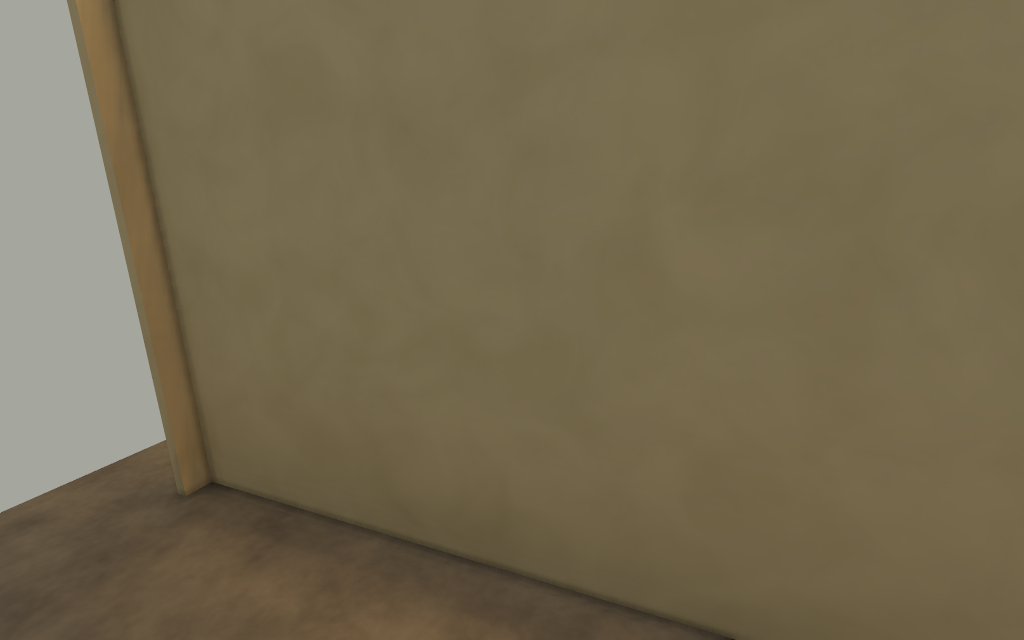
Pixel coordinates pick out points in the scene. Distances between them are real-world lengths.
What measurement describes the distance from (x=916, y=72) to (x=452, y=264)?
1313 mm

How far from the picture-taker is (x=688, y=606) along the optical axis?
161.6 centimetres

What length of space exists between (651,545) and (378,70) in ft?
6.044

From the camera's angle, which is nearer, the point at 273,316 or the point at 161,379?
the point at 273,316

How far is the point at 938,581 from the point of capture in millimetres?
1297

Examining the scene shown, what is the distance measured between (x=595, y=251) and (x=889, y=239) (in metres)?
0.725

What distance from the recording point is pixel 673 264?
4.516 ft

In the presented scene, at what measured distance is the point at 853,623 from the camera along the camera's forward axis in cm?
141.3

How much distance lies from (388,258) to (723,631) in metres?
1.719

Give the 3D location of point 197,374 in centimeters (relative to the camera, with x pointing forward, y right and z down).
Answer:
(240.6, -158.0, 27.4)

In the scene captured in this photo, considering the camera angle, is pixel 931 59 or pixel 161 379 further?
pixel 161 379

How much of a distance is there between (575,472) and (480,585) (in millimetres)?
613

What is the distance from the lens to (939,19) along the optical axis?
1039 millimetres

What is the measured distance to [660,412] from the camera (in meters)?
1.495

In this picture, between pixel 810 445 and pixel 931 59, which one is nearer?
pixel 931 59

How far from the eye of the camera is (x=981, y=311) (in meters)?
1.127

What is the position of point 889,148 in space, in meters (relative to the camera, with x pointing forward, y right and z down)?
(1.124, 0.885, -0.402)

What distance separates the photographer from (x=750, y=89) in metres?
1.205

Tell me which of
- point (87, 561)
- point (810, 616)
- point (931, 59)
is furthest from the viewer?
point (87, 561)

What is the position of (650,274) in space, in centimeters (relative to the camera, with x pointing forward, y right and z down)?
(140.9, 40.7, -13.4)

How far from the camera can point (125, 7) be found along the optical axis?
200.5 cm

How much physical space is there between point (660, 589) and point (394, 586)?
38.75 inches

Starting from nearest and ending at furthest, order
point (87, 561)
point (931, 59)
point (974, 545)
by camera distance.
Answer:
point (931, 59) → point (974, 545) → point (87, 561)
